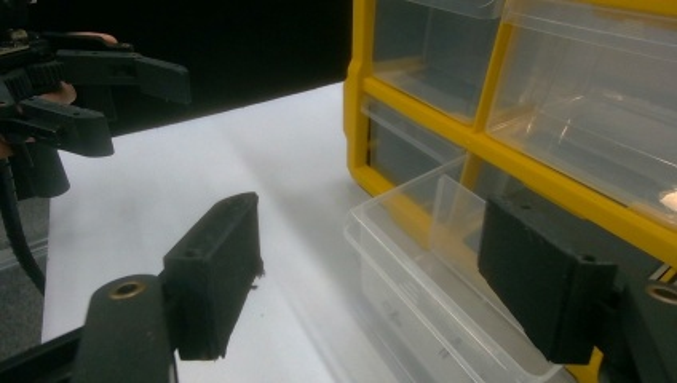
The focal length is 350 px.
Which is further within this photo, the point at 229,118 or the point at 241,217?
the point at 229,118

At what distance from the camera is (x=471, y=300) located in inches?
10.28

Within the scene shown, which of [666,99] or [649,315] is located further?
[666,99]

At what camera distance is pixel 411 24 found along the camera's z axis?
25.0 centimetres

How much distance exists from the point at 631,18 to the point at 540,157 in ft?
0.261

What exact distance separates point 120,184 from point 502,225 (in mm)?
410

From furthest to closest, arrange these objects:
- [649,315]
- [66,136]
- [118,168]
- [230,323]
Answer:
[118,168]
[66,136]
[230,323]
[649,315]

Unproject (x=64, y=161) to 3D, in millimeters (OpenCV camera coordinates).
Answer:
(-332, -36, 418)

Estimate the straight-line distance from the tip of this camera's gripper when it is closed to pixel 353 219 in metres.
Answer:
0.083

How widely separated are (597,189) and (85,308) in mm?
358

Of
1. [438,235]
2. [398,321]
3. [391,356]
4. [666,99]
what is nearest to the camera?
[666,99]

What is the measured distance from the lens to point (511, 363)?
0.129 metres

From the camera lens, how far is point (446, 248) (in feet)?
0.847

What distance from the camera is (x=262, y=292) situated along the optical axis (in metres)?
0.276

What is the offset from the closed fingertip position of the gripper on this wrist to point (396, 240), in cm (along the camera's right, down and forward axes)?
(3.1, 2.7, 12.5)

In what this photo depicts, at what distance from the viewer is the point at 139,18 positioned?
418 mm

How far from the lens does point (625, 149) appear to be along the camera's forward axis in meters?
0.164

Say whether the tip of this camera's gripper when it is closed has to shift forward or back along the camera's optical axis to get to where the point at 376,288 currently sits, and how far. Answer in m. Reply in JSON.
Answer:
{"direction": "forward", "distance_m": 0.112}

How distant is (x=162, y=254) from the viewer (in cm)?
30.6

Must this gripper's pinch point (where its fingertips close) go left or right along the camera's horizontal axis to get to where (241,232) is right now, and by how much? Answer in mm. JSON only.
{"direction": "left", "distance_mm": 32}

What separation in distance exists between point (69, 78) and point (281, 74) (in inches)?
14.04

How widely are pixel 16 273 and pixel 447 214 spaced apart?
1371 millimetres

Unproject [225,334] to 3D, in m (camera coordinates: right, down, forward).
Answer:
(-0.024, 0.031, 0.074)

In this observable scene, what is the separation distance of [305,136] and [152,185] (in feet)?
0.634

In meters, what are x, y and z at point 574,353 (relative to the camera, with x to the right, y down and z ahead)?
(0.048, 0.033, 0.070)

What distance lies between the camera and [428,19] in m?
0.235

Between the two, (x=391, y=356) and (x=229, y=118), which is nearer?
(x=391, y=356)
